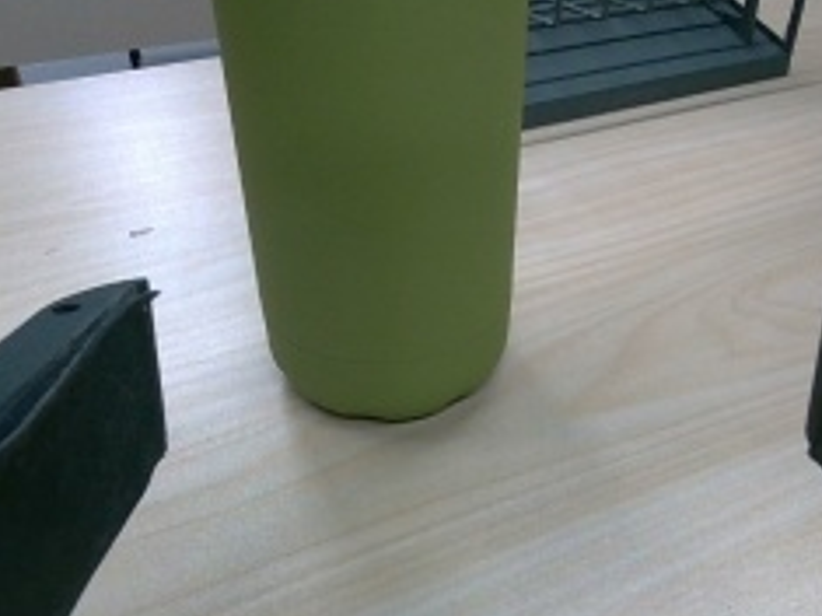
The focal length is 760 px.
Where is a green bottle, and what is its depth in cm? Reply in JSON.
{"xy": [376, 120], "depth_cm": 15.8}
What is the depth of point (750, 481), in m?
0.186
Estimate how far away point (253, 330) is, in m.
0.240
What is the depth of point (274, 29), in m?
0.151
